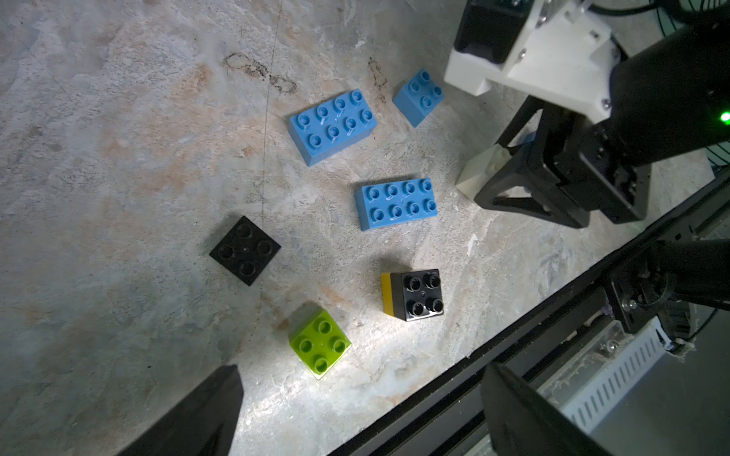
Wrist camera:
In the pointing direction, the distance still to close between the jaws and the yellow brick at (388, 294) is 9.6 centimetres.
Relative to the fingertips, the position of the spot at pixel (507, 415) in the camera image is lower.
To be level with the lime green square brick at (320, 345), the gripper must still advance 6.0 centimetres.
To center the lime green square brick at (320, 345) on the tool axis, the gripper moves 2.7 centimetres left and 5.5 centimetres down.
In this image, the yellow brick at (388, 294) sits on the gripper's right.
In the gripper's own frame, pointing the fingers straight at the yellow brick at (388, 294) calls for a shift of 2.2 centimetres right and 4.4 centimetres down.
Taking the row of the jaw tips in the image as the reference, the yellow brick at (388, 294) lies above it.
